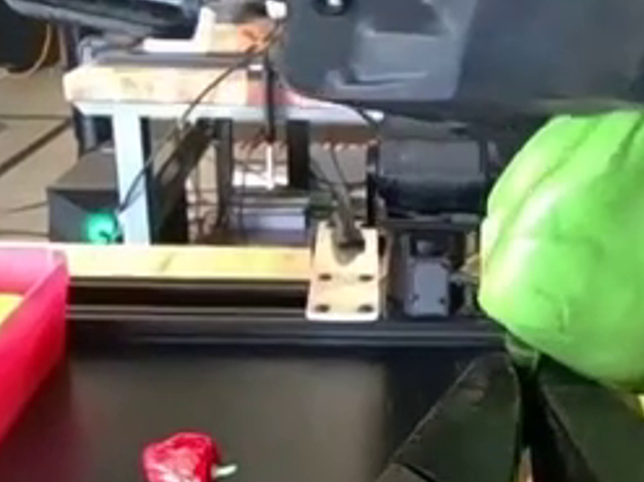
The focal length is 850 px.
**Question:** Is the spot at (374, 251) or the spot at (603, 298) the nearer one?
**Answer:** the spot at (603, 298)

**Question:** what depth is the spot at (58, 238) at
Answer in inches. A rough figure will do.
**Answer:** about 83 in

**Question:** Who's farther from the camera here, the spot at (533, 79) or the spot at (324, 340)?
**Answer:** the spot at (324, 340)

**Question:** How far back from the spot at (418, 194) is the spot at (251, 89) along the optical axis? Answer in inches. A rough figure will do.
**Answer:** about 41 in

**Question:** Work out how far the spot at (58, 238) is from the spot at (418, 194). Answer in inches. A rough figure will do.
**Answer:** about 67 in

